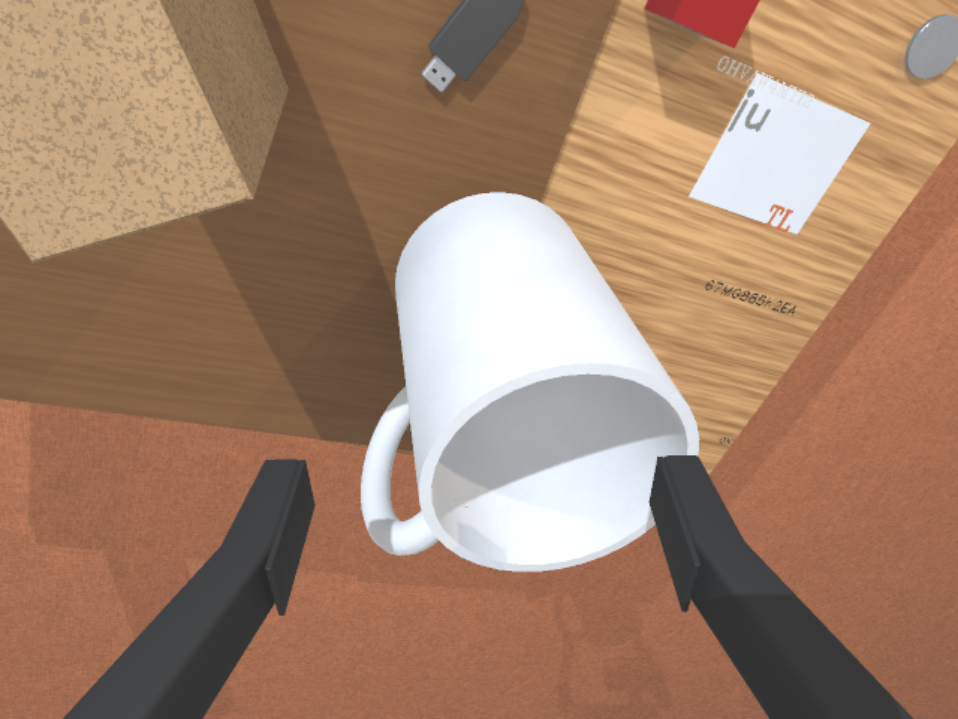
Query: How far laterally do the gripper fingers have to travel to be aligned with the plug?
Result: 3 mm to the left.
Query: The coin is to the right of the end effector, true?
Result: Yes.
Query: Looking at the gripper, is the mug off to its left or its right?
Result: Right.
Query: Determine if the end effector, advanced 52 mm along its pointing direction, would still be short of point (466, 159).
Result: Yes.
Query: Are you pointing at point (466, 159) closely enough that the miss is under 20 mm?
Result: No.
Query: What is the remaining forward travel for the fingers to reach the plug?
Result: 106 mm.
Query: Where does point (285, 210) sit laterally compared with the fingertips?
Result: 64 mm to the left.
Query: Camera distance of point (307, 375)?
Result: 253 mm.
